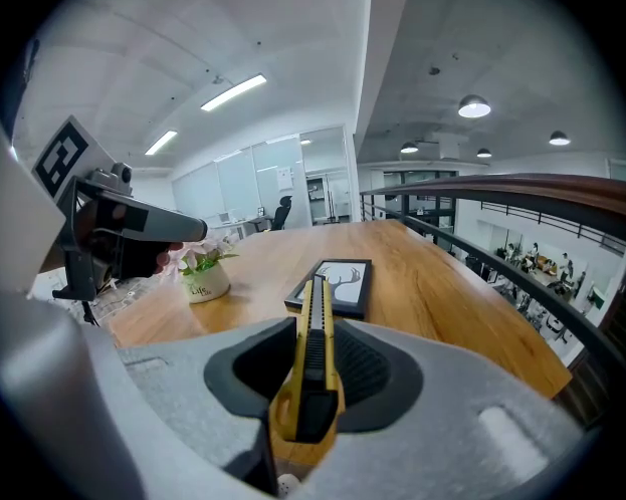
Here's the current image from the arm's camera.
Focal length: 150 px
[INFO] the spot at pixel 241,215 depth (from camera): 2.93 metres
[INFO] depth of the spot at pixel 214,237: 0.31 metres
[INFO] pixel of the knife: 316,302
